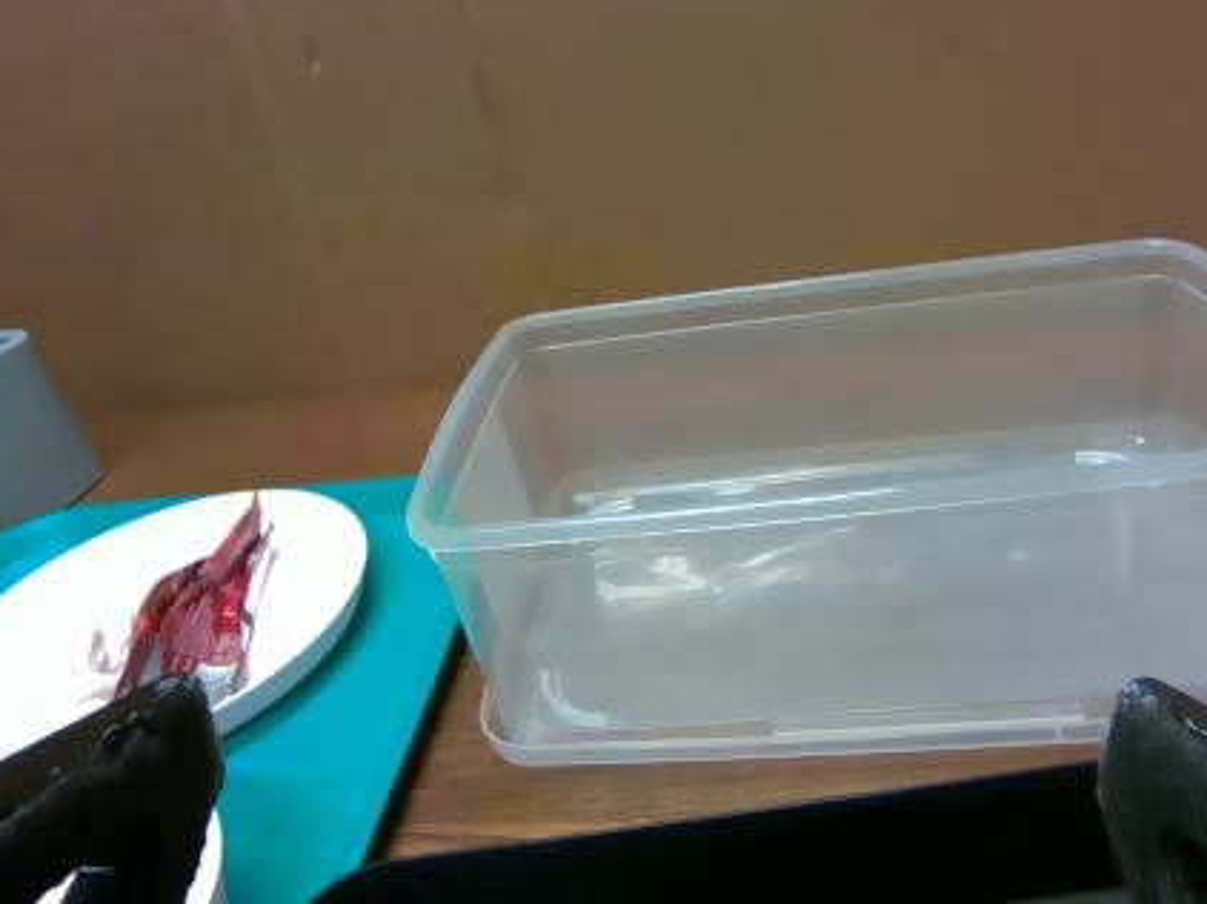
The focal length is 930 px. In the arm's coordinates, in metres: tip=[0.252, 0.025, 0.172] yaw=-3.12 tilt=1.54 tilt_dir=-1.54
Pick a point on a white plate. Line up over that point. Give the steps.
White plate: at (12, 679)
Where the gripper would land: below the image
Gap right in the image ~ -0.303 m
Gap up in the image ~ 0.223 m
Image right, in the arm's axes = (cos(yaw), sin(yaw)) = (cos(-3.12), sin(-3.12)) = (-1.000, -0.022)
Image up, in the arm's axes = (-sin(yaw), cos(yaw)) = (0.022, -1.000)
Move = gap right * image right + gap up * image up = -0.303 * (-1.000, -0.022) + 0.223 * (0.022, -1.000) = (0.308, -0.216) m
Goal = tip + move = (0.252, 0.025) + (0.308, -0.216) = (0.560, -0.191) m
Distance to move = sqrt(0.308**2 + (-0.216)**2) = 0.376 m
Lined up already (within 0.02 m)? 0.376 >= 0.02, so no
